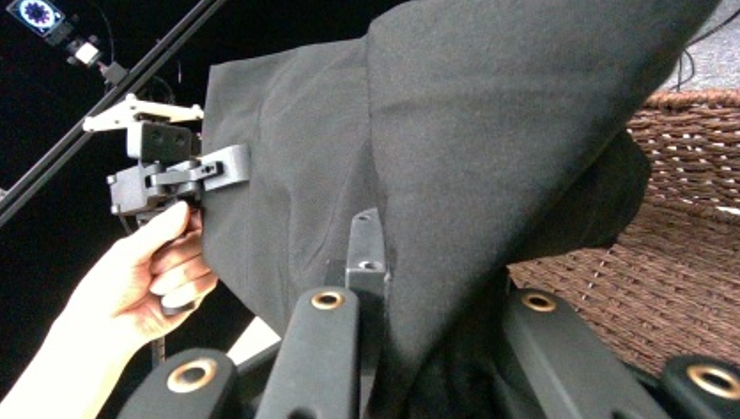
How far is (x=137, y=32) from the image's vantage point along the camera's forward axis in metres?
0.945

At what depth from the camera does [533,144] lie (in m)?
0.060

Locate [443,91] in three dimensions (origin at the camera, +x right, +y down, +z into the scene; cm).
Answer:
(1.2, -2.0, 6.5)

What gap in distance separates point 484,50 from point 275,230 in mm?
193

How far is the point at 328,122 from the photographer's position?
0.212 meters

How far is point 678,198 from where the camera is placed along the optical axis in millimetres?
294

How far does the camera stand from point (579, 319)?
6.6cm

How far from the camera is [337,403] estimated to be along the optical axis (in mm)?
49

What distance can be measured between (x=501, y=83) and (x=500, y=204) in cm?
1.9

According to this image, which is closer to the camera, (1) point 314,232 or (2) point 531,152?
(2) point 531,152

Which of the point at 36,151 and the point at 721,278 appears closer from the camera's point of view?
the point at 721,278

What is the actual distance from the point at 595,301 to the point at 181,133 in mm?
350

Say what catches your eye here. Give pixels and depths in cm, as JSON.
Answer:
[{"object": "cloth", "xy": [439, 131], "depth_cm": 6.6}, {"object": "basket", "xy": [696, 264], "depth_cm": 26.3}]

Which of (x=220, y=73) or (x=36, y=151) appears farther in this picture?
(x=36, y=151)

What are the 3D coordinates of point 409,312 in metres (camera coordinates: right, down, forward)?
(0.007, 0.018, 0.069)

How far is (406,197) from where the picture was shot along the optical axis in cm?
6.9

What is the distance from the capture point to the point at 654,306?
0.265 m
